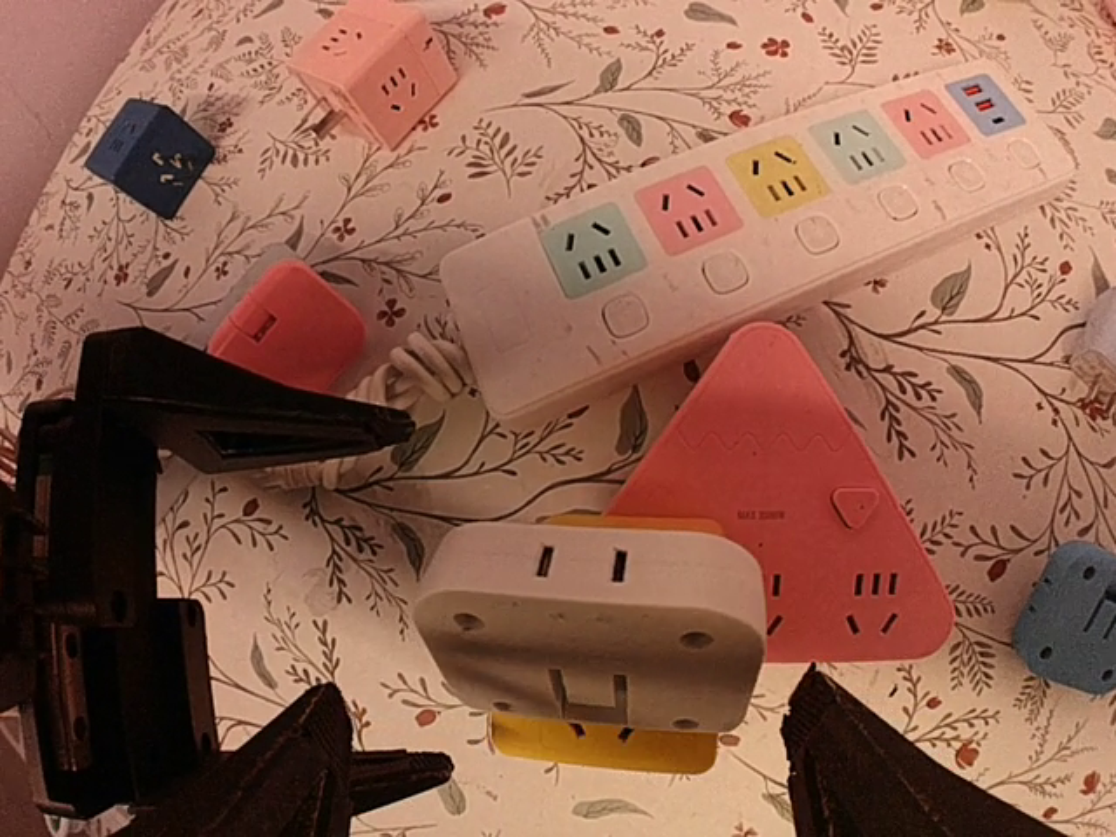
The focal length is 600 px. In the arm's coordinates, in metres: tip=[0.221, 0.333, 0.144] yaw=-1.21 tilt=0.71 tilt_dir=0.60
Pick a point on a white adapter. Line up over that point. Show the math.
White adapter: pixel (579, 626)
Going straight down, the gripper lands at: (585, 698)
Error right in the image ≈ 0.002 m
Error up in the image ≈ 0.017 m
Image right, in the arm's axes = (cos(yaw), sin(yaw)) = (cos(-1.21), sin(-1.21)) = (0.353, -0.936)
Image up, in the arm's axes = (-sin(yaw), cos(yaw)) = (0.936, 0.353)
Move = error right × image right + error up × image up = 0.002 × (0.353, -0.936) + 0.017 × (0.936, 0.353) = (0.017, 0.004) m
Goal = tip + move = (0.221, 0.333) + (0.017, 0.004) = (0.238, 0.337) m
Length of the move = √(0.017² + 0.004²) = 0.017 m
Lined up already (within 0.02 m)? 0.017 < 0.02, so yes
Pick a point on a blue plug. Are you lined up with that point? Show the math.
Blue plug: pixel (149, 152)
Going straight down, the gripper lands at: (585, 698)
Error right in the image ≈ -0.276 m
Error up in the image ≈ 0.261 m
Image right, in the arm's axes = (cos(yaw), sin(yaw)) = (cos(-1.21), sin(-1.21)) = (0.353, -0.936)
Image up, in the arm's axes = (-sin(yaw), cos(yaw)) = (0.936, 0.353)
Move = error right × image right + error up × image up = -0.276 × (0.353, -0.936) + 0.261 × (0.936, 0.353) = (0.147, 0.350) m
Goal = tip + move = (0.221, 0.333) + (0.147, 0.350) = (0.368, 0.683) m
Length of the move = √(0.147² + 0.350²) = 0.380 m
Lined up (within 0.02 m)? 0.380 ≥ 0.02, so no
